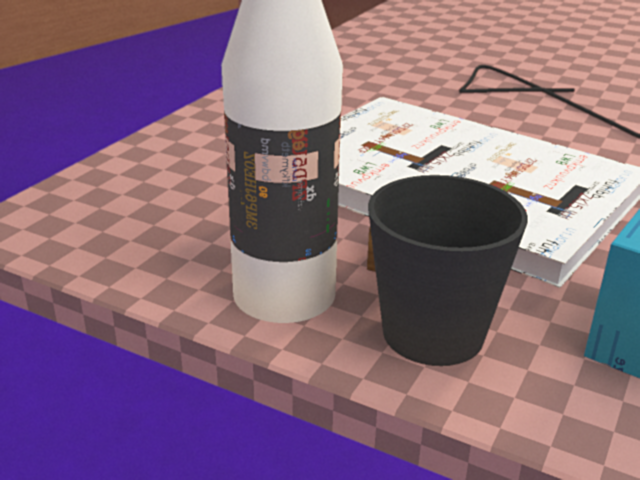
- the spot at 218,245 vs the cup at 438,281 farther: The spot at 218,245
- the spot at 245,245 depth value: 41.6 cm
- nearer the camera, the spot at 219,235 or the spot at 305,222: The spot at 305,222
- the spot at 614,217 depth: 53.1 cm
